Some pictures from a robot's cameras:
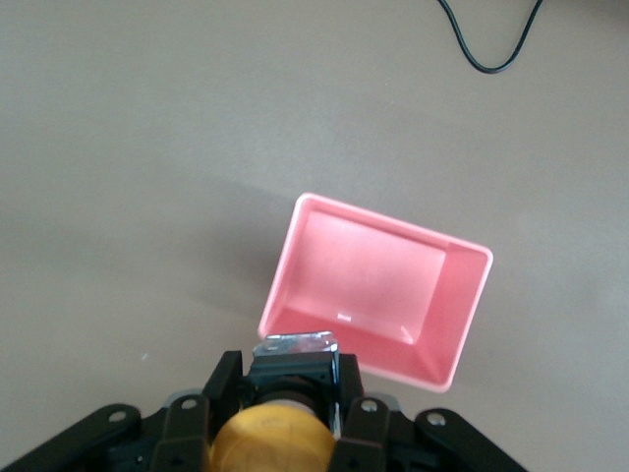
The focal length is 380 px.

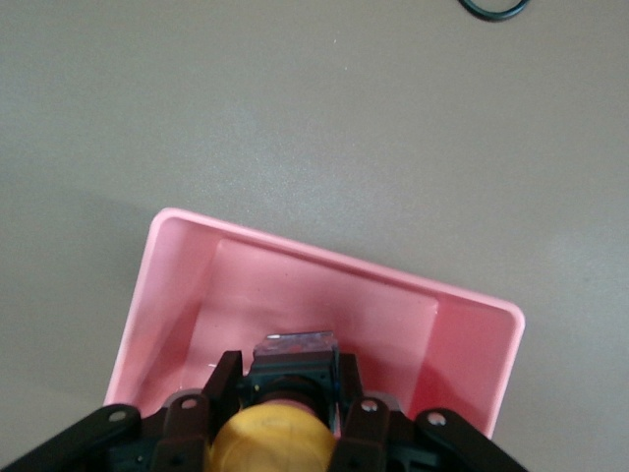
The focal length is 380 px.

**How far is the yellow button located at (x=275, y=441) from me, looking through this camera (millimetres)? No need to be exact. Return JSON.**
{"answer_mm": 107}

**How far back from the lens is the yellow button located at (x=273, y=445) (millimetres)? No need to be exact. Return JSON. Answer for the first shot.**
{"answer_mm": 104}

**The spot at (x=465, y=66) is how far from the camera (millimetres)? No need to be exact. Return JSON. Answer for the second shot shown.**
{"answer_mm": 211}

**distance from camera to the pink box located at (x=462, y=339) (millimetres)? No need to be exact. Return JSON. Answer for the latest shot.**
{"answer_mm": 185}

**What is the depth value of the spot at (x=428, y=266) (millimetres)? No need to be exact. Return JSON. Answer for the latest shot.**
{"answer_mm": 213}

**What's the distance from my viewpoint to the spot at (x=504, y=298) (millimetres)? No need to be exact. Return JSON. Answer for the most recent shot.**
{"answer_mm": 214}

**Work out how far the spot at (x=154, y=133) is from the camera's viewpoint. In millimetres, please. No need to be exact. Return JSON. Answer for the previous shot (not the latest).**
{"answer_mm": 330}

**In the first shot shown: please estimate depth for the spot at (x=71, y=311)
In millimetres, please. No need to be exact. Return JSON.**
{"answer_mm": 341}

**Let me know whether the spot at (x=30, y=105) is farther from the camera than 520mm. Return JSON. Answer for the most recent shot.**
{"answer": false}

